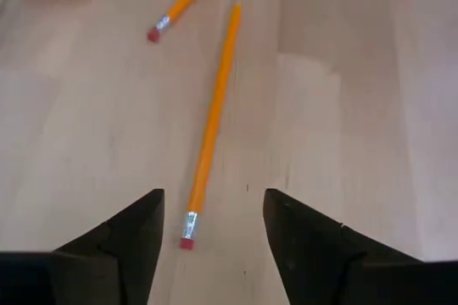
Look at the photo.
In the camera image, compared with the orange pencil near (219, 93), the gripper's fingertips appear lower.
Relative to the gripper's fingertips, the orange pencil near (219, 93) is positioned 0.01 metres to the right, 0.03 metres up and 0.09 metres forward.
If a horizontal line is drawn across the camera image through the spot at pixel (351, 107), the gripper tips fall below it.
